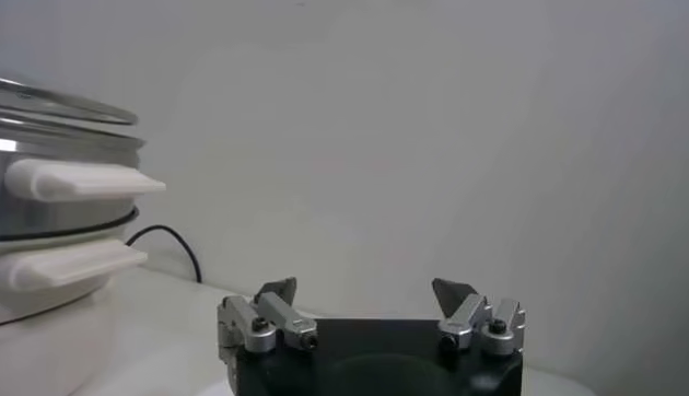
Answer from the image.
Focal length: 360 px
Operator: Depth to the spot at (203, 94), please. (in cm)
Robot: The camera is 58.4 centimeters from the spot at (203, 94).
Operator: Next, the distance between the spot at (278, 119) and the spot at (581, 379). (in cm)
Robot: The distance is about 57.6 centimeters.
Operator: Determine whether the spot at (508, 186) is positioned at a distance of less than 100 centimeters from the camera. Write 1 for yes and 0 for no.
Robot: 1
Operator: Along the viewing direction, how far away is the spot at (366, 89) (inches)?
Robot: Somewhere near 20.8 inches.
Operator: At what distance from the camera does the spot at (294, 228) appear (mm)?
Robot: Around 564 millimeters.
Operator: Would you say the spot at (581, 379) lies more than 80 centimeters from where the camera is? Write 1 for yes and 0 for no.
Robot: 0
